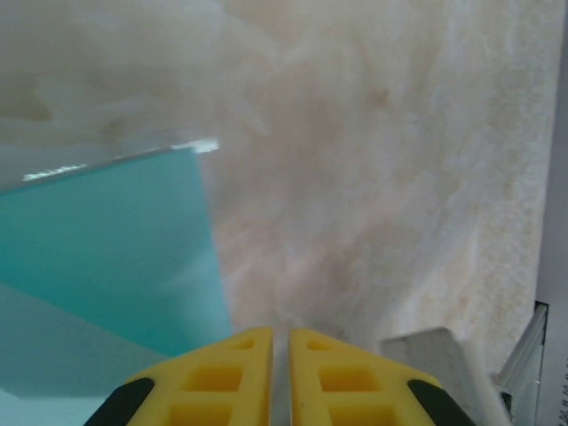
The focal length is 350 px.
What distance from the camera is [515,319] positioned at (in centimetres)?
45.0

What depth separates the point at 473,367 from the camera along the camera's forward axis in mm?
100

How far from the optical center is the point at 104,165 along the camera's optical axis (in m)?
0.10

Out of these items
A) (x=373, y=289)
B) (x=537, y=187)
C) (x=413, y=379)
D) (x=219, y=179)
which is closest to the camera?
(x=413, y=379)

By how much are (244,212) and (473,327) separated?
1.019 ft

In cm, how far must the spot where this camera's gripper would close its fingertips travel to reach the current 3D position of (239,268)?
4.5

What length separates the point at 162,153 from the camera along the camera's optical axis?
0.350ft

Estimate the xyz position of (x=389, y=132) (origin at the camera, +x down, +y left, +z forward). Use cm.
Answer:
(-4.5, -6.0, 18.8)

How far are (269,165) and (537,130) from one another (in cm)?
39.6

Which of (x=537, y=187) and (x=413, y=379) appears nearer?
(x=413, y=379)

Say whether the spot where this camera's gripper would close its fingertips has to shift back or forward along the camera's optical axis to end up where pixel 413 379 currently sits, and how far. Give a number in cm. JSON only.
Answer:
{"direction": "back", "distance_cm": 3.0}

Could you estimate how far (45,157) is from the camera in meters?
0.09

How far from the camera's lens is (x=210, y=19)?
4.34 inches

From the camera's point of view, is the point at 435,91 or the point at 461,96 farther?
the point at 461,96

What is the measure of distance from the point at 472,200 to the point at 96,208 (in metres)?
0.28

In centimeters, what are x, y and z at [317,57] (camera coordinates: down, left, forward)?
(-6.6, -1.6, 14.4)

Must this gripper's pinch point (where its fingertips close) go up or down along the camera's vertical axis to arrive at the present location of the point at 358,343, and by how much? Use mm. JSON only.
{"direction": "down", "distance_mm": 39}

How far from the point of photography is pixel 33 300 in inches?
3.53

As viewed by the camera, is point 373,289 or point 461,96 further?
point 461,96

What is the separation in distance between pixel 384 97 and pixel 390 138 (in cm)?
2.3

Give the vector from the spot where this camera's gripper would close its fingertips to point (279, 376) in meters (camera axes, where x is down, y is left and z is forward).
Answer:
(0.039, 0.000, 0.064)

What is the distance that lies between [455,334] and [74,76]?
333 mm

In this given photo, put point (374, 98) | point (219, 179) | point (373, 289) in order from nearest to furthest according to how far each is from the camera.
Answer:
point (219, 179) → point (374, 98) → point (373, 289)

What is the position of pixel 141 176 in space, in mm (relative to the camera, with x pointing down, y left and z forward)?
(-12, 41, 103)

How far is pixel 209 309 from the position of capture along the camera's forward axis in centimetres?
12.7

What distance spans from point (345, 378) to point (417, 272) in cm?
18.4

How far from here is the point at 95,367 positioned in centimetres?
10.3
